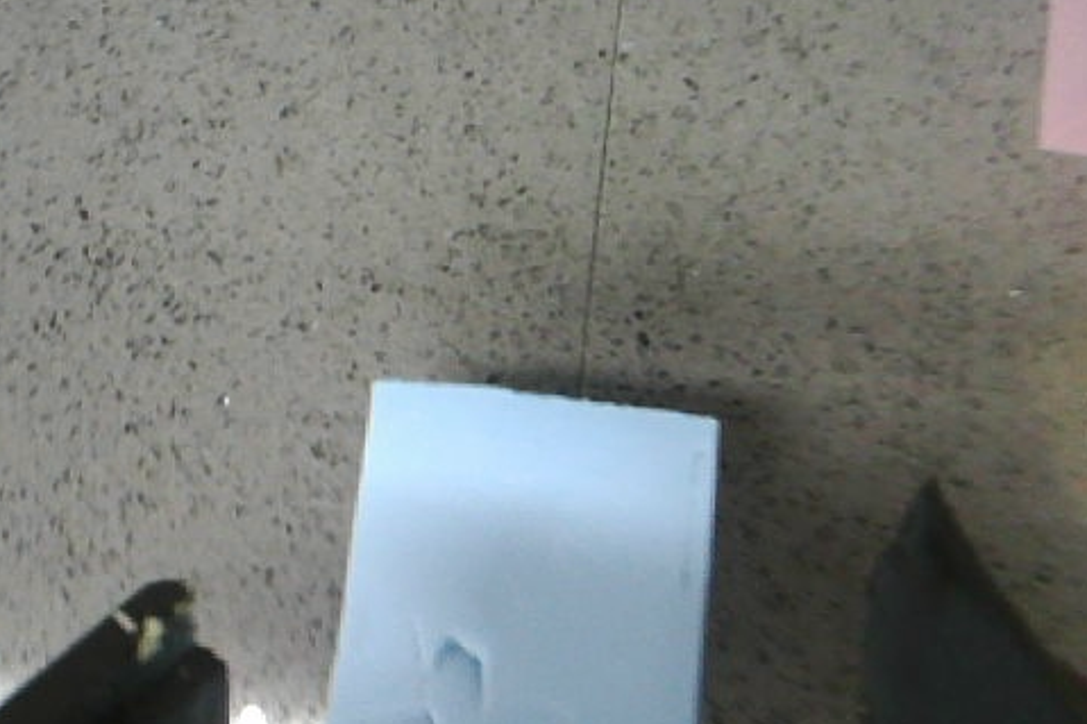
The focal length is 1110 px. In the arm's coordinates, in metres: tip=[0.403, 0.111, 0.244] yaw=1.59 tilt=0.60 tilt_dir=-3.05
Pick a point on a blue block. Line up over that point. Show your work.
Blue block: at (523, 634)
Where the gripper would land: (560, 643)
Gap right in the image: about -0.006 m
Gap up in the image: about 0.002 m
Image right, in the arm's axes = (cos(yaw), sin(yaw)) = (cos(1.59), sin(1.59)) = (-0.019, 1.000)
Image up, in the arm's axes = (-sin(yaw), cos(yaw)) = (-1.000, -0.019)
Move = gap right * image right + gap up * image up = -0.006 * (-0.019, 1.000) + 0.002 * (-1.000, -0.019) = (-0.002, -0.006) m
Target = tip + move = (0.403, 0.111) + (-0.002, -0.006) = (0.401, 0.105) m
Distance to move = sqrt((-0.002)^2 + (-0.006)^2) = 0.006 m
Lined up before the move (within 0.02 m)? 0.006 < 0.02, so yes
